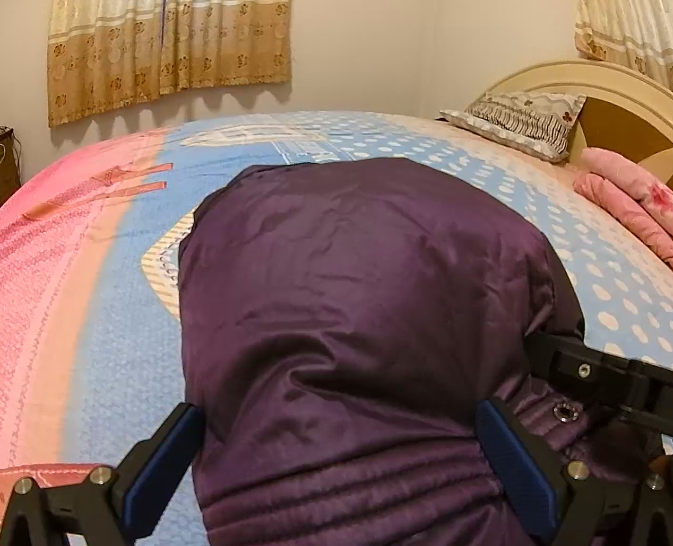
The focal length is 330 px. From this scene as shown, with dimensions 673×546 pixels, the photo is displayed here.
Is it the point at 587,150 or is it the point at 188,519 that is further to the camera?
the point at 587,150

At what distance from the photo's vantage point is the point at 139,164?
62.9 cm

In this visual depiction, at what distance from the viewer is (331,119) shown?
3.437ft

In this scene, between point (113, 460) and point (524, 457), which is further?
point (113, 460)

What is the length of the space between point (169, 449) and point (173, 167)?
2.109ft

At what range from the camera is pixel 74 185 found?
547 mm

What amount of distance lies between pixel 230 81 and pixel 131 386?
191.7cm

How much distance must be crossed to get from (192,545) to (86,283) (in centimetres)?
29.4

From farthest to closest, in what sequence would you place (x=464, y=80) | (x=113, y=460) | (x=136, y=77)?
1. (x=464, y=80)
2. (x=136, y=77)
3. (x=113, y=460)

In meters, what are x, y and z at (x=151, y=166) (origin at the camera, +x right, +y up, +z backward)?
(-0.397, 0.243, -0.602)

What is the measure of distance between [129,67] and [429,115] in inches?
79.01

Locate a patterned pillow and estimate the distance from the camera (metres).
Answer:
(520, 118), 1.159 metres

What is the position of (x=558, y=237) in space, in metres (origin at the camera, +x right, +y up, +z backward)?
(0.371, 0.071, -0.453)

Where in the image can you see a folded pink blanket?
(656, 212)

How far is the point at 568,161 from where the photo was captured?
3.614 ft

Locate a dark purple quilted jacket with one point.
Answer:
[361,333]

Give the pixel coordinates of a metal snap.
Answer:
(566, 413)

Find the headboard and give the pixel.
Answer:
[664,126]

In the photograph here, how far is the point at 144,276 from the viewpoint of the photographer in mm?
296

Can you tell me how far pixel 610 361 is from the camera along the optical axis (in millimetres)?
110

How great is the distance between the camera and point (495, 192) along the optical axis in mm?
586

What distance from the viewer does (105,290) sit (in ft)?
0.897
